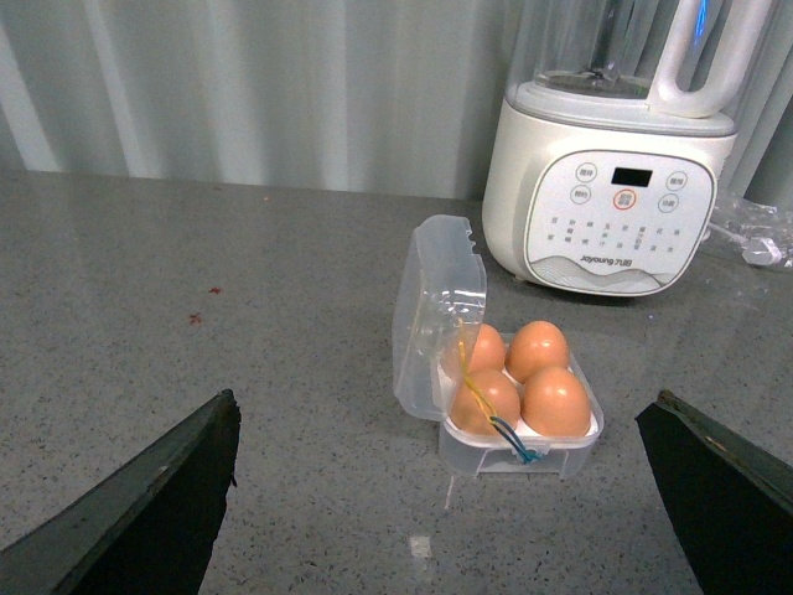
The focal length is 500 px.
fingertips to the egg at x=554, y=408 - 203 mm.
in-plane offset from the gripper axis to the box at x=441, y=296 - 14 mm to the right / 51 mm down.
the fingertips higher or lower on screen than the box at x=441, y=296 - Lower.
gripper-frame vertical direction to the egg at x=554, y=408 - Down.
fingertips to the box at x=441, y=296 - 148 mm.
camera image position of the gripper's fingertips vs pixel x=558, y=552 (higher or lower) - Higher.
